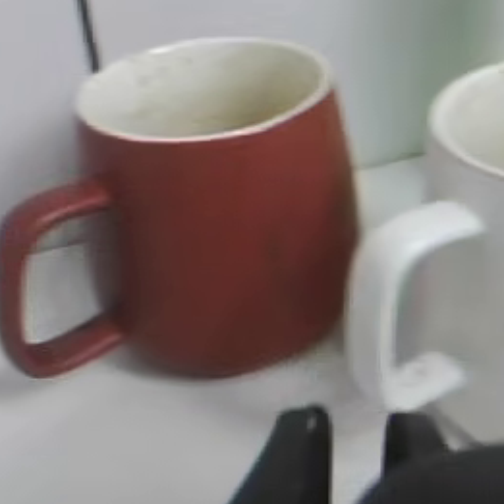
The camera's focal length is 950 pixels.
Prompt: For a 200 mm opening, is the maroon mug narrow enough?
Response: Yes.

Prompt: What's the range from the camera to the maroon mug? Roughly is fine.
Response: 272 mm, roughly.

